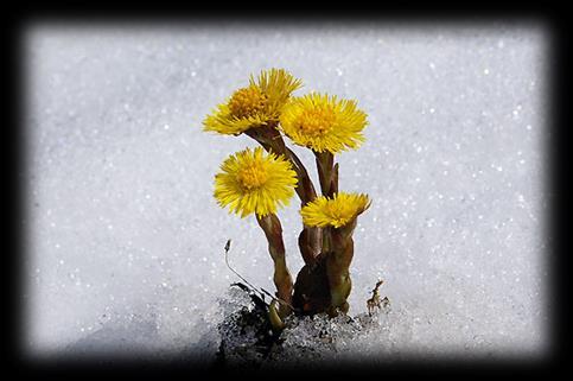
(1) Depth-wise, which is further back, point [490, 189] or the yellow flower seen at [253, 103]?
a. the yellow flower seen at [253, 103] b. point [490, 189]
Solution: b.
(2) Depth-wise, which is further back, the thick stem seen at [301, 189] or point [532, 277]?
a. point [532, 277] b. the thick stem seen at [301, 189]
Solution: a.
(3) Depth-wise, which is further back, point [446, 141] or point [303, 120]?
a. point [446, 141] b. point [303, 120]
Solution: a.
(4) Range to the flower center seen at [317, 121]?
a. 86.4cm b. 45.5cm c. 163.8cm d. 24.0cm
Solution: b.
